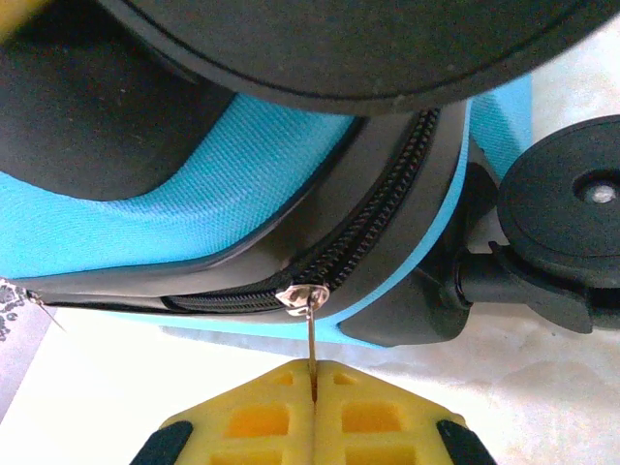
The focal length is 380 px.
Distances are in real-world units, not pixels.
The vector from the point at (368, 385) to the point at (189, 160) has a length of 55 millimetres.
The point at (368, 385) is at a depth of 76 millimetres.
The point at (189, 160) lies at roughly 68 millimetres from the camera.
